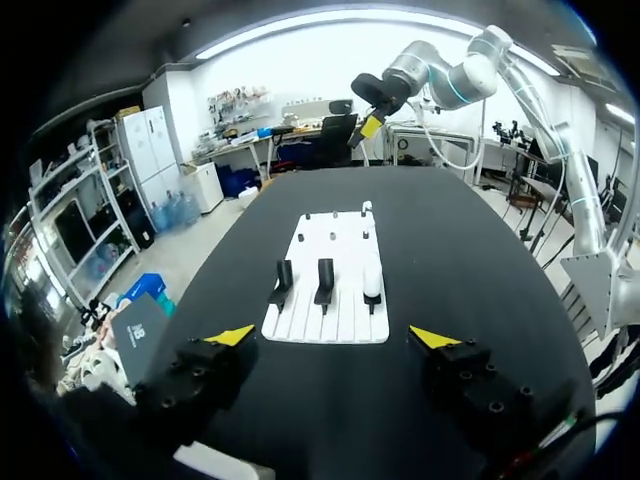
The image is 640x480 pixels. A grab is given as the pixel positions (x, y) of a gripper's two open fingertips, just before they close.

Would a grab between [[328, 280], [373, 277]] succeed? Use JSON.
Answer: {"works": false, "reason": "finger_hits_object"}

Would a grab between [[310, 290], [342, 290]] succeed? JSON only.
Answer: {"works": true}

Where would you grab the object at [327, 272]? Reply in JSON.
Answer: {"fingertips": [[311, 291], [341, 291]]}

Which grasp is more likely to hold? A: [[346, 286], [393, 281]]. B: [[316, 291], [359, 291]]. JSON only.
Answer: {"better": "A", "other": "finger_hits_object"}

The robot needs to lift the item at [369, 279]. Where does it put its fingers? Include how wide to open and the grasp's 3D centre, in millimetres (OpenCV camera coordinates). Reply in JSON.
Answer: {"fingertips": [[353, 291], [389, 290]], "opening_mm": 44, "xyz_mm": [45, 48, 255]}

